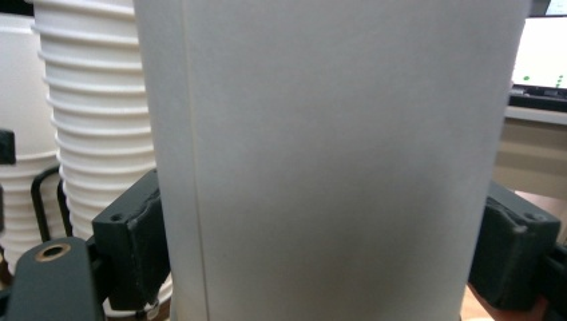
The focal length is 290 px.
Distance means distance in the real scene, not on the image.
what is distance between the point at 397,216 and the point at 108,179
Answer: 20.9 cm
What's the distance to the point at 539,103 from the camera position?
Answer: 100.8 cm
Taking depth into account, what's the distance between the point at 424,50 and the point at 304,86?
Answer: 1.8 cm
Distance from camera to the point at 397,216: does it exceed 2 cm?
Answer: Yes
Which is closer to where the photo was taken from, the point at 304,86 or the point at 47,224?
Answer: The point at 304,86
